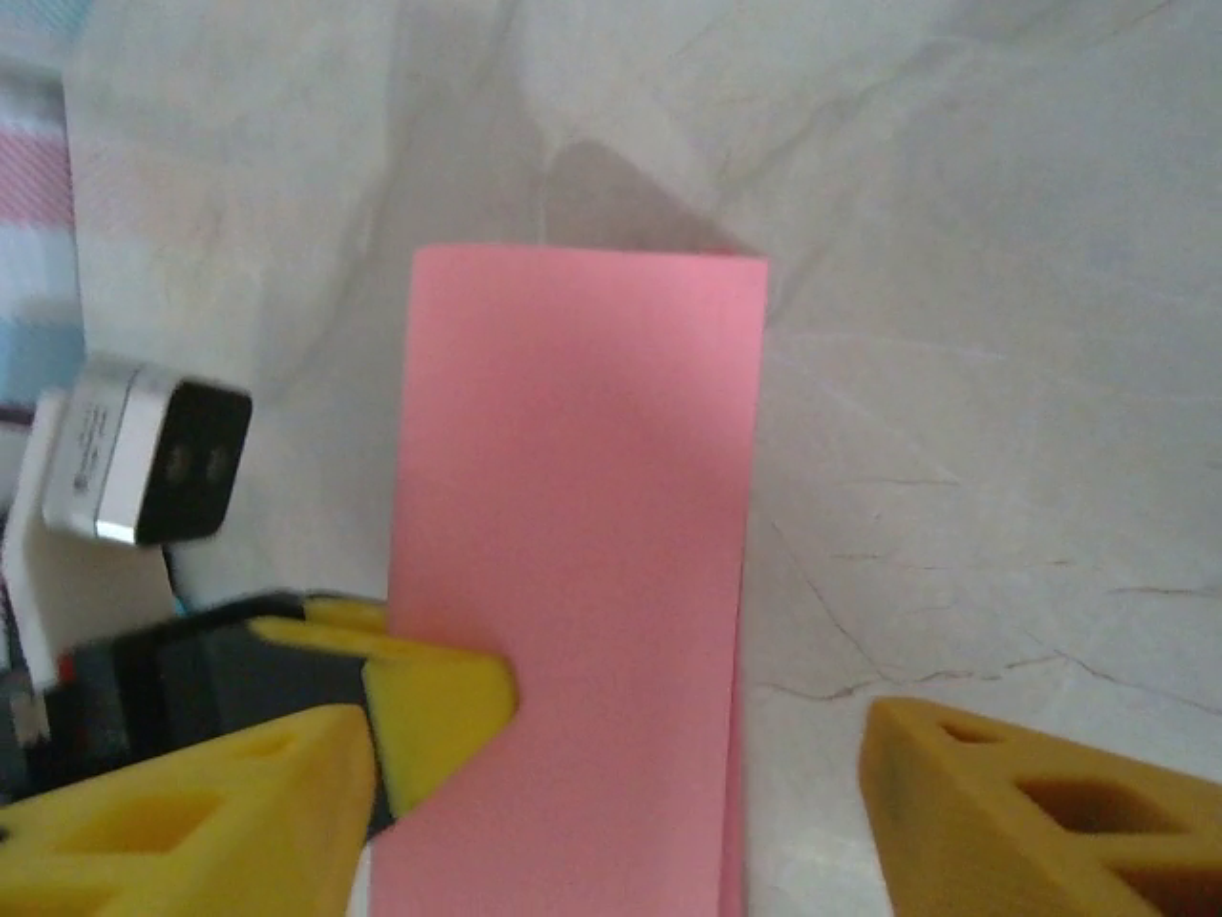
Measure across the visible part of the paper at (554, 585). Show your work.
True span ≈ 8.7 cm
Opposite edges: (391, 579), (740, 592)
Span in the image = √((740 − 391)² + (592 − 579)²) = 349 px
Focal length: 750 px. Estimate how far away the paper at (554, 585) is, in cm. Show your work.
Distance = focal length × true span / span in the image = 750 × 8.7 / 349 = 18.7 cm
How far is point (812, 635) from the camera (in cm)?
17.4
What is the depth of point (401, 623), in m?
0.19
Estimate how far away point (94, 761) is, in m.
0.15
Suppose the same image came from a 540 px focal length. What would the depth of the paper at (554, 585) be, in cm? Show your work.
Distance = focal length × true span / span in the image = 540 × 8.7 / 349 = 13.5 cm
